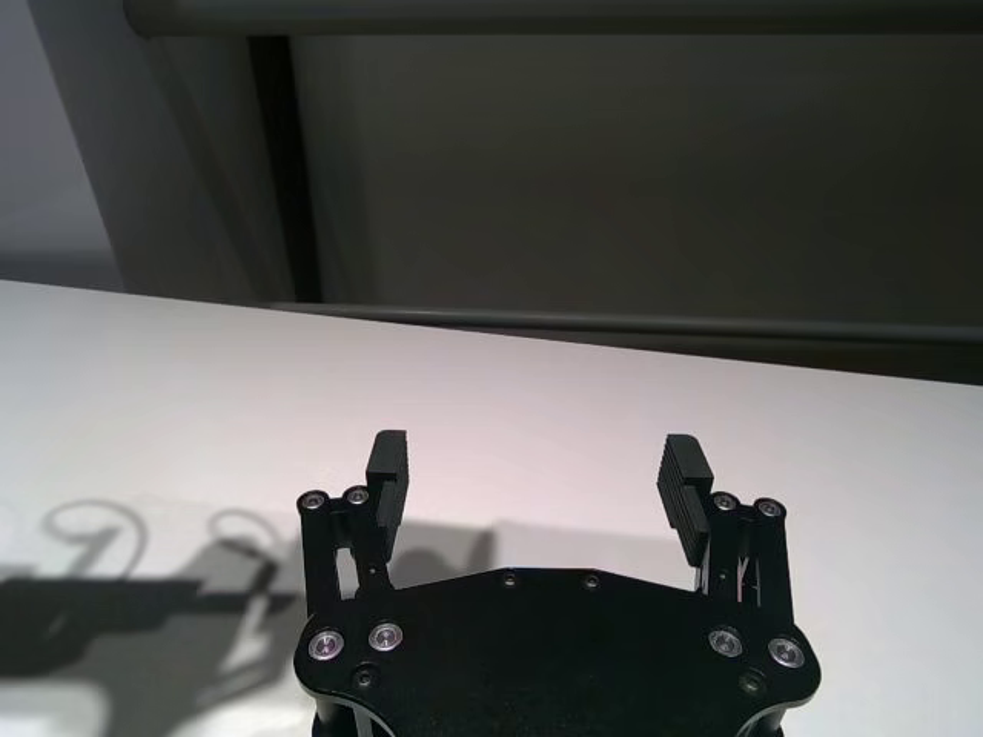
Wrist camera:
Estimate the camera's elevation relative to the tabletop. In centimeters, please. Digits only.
22.0

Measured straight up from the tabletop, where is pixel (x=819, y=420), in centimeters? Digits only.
0.0

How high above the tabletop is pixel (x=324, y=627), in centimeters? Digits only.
12.5

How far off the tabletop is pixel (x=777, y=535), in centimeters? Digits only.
11.7

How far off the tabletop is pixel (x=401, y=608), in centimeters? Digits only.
12.5

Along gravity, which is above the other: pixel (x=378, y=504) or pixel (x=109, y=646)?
pixel (x=378, y=504)

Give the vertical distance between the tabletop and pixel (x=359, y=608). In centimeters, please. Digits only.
12.5

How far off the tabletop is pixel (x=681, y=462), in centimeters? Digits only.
11.7

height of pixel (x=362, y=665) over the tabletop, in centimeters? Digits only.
12.4

